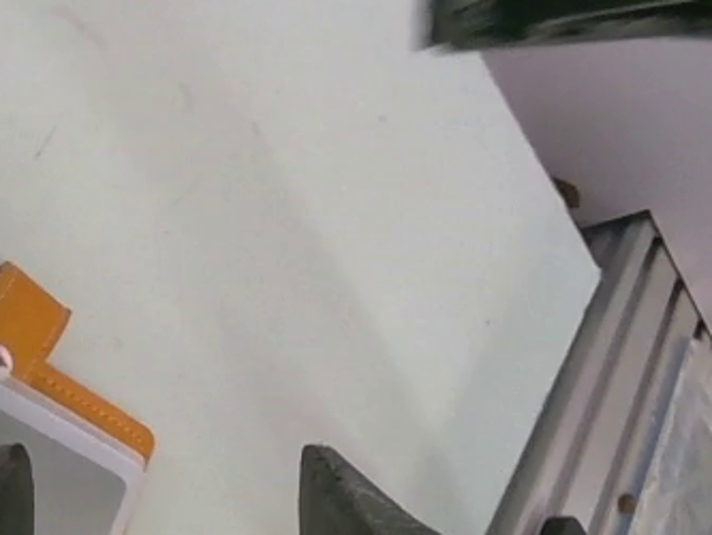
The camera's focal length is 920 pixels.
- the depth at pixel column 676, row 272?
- roughly 55.7 cm
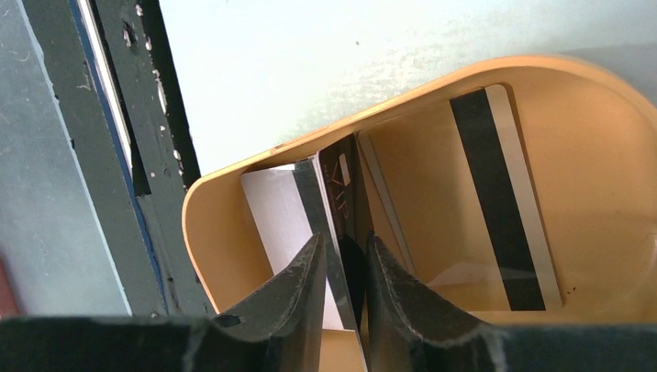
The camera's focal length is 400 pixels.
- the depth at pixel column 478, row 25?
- roughly 13.2 cm
